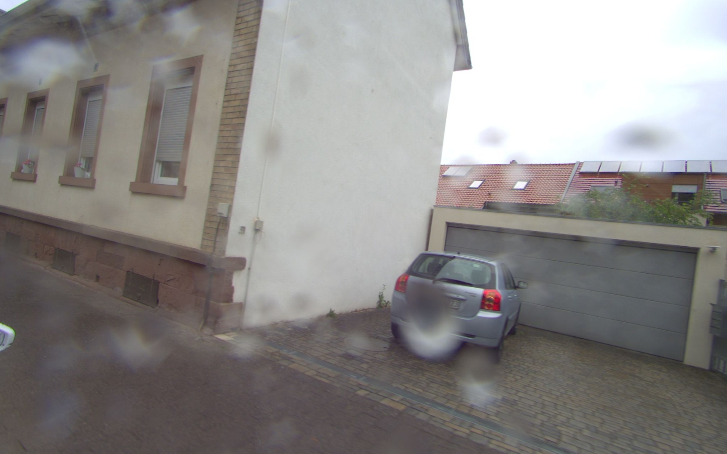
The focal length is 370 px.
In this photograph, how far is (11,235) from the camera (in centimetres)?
878

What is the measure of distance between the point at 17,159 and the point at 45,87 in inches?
76.2

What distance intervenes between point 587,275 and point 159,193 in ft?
28.5

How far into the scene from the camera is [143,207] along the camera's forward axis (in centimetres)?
599

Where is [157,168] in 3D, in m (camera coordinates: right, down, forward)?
(-3.47, -1.11, 6.25)

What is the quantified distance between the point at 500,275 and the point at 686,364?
526cm

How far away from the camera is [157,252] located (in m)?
5.49

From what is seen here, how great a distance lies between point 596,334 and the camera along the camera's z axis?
322 inches

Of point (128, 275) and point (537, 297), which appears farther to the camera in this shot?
point (537, 297)

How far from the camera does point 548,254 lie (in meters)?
8.81

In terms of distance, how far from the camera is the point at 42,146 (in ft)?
27.5

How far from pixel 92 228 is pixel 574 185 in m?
29.8

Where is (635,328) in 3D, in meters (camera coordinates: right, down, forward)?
(5.67, 1.84, 7.82)

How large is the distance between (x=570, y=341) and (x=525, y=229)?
2.57 metres

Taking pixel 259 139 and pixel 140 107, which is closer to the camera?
pixel 259 139

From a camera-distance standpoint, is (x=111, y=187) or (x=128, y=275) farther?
(x=111, y=187)

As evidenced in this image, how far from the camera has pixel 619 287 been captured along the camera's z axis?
316 inches

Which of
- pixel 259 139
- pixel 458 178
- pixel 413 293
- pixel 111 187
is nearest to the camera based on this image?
pixel 259 139

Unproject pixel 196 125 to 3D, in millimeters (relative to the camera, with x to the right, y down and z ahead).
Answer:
(-2453, -1557, 5424)

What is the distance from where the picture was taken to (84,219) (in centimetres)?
696

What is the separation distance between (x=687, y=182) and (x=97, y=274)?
29473 mm

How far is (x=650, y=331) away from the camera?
25.2 feet

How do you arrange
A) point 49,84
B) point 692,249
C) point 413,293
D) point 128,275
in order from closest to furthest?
point 413,293, point 128,275, point 692,249, point 49,84
